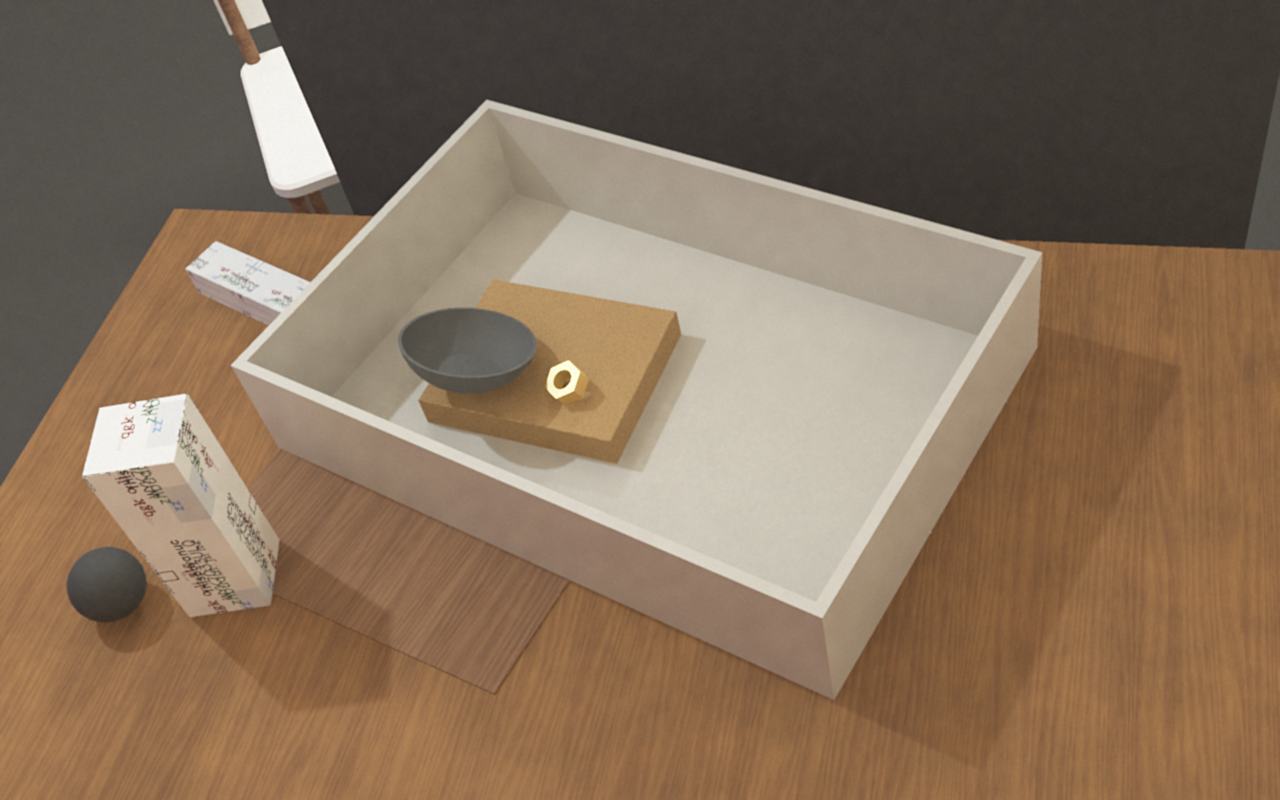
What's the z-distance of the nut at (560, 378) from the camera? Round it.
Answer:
approx. 4 ft
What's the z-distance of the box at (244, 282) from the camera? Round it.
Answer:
approx. 5 ft
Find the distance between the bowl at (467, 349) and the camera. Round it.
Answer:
approx. 4 ft
